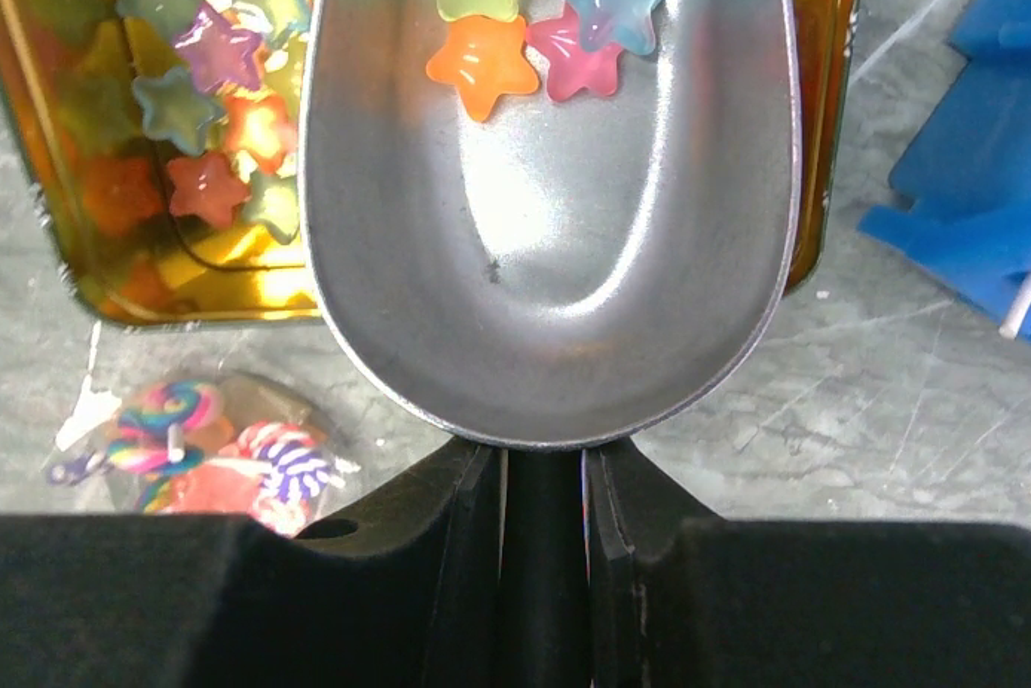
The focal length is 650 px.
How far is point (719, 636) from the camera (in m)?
0.030
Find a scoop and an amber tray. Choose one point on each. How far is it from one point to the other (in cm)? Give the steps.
Scoop: pixel (550, 245), depth: about 13.5 cm
Amber tray: pixel (161, 271), depth: about 16.5 cm
Offset across the image: about 10.1 cm
Depth offset = 16.5 - 13.5 = 3.0 cm
Total distance = sqrt(offset across the image^2 + depth offset^2) = sqrt(10.1^2 + 3.0^2) = 10.5 cm
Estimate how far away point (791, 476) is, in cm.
24.2
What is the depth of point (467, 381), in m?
0.120
